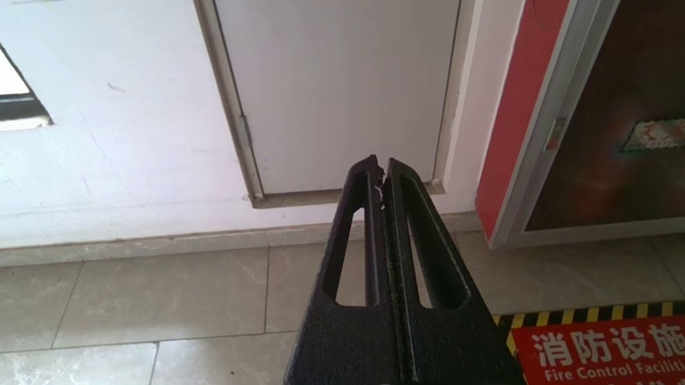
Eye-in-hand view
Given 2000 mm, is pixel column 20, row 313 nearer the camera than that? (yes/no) yes
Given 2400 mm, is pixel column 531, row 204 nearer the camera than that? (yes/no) yes
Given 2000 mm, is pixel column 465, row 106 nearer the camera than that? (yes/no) yes
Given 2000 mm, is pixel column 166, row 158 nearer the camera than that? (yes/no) yes
